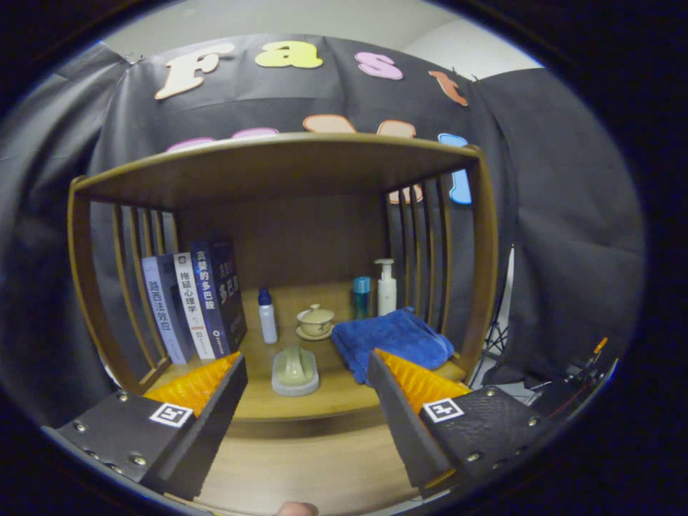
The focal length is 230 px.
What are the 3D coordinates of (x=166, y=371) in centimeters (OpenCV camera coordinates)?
(-32.3, 24.6, 29.4)

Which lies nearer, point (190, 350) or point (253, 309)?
point (190, 350)

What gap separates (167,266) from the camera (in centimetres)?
34.1

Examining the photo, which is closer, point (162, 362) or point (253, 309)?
point (162, 362)

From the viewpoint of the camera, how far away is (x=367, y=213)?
596mm

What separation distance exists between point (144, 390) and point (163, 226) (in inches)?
14.83

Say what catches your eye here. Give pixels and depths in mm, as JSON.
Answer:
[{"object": "lidded ceramic cup", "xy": [315, 321], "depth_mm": 458}, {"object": "smooth wooden tabletop", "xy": [303, 408], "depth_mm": 256}, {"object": "soft folded blue towel", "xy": [393, 340], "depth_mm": 370}, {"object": "small pale rounded dish", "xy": [295, 371], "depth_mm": 302}]

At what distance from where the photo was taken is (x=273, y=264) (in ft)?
1.776

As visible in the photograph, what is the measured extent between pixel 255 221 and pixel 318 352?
366 mm

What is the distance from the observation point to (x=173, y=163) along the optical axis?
0.184 m

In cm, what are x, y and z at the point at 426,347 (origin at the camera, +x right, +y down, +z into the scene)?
(13.7, 16.1, 33.6)

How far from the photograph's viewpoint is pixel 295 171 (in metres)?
0.315

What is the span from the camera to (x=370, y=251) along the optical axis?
60.5 centimetres

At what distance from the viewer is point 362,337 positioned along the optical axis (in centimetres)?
38.0

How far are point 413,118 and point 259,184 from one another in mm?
599

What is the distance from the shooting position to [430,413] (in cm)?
6.5

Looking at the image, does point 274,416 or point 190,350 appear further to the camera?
point 190,350

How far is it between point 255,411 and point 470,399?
0.989ft
